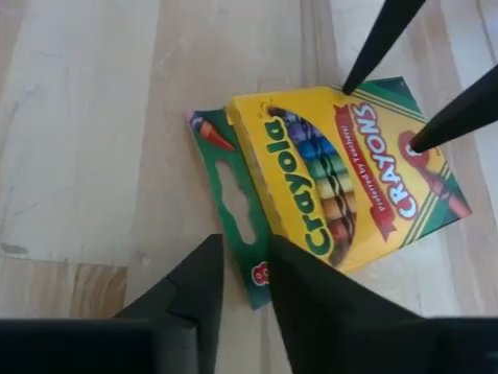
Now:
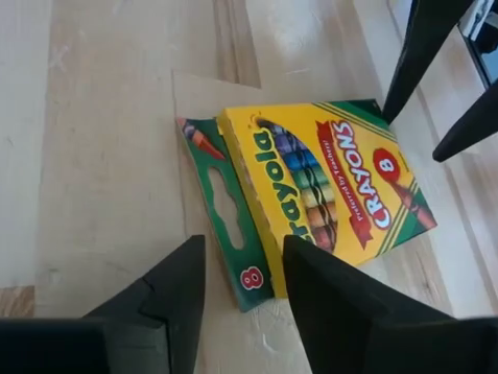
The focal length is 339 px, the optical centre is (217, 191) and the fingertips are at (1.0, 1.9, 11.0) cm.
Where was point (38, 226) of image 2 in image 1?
[133, 212]
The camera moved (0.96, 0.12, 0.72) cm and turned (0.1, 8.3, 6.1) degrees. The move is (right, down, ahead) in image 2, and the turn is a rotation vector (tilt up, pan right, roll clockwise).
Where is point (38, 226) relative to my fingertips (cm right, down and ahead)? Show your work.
Same point in image 1: (133, 212)
Lens distortion: small
Corrected for the turn = (133, 212) rotated by (-0.1, -8.3, -6.1) degrees = (82, 226)
Disparity in x = 82 - 38 = 44 px
Pixels from centre = 82 - 217 = -135 px
Depth = (focal length × move right - pixels from centre × move ahead) / disparity = (339 × 0.96 - (-135) × 0.72) / 44 = (325.44 - (-97.2)) / 44 = 422.64 / 44 = 9.6 cm
Right of the camera = (x - centre x) × depth / focal length = (38 - 217) × 9.6 / 339 = -5.1 cm
Down from the camera = (y - centre y) × depth / focal length = (226 - 191) × 9.6 / 339 = 1.0 cm
Offset = (right, down, depth) - fingertips = (-5.1, 1.0, 9.6) - (1.0, 1.9, 11.0) = (-6.1, -0.9, -1.4) cm
Is that point where the fingertips would close? no
